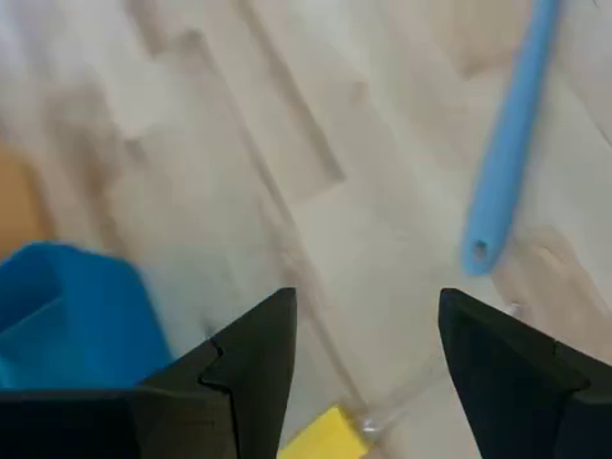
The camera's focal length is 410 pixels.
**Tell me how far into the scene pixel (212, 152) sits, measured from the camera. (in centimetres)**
I'd say 28.7 centimetres.

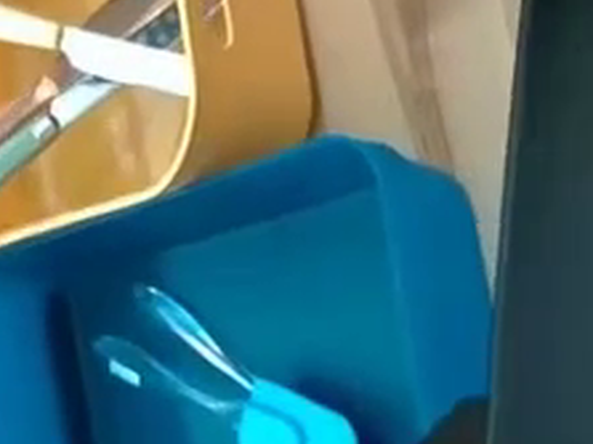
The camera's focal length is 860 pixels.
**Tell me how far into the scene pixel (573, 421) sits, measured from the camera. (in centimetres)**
I'd say 7.0 centimetres.

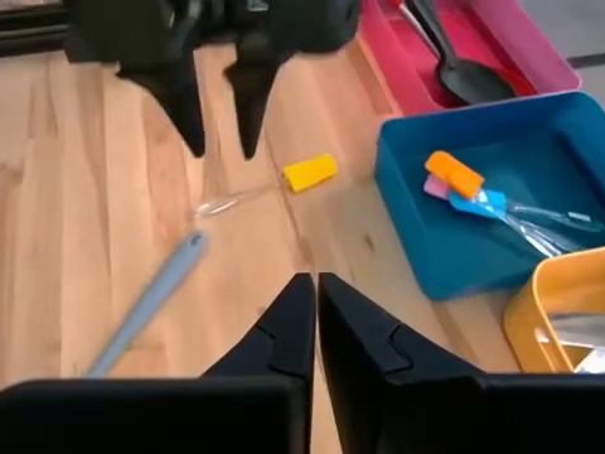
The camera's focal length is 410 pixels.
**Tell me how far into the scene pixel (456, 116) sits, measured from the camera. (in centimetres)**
I'd say 44.5 centimetres.

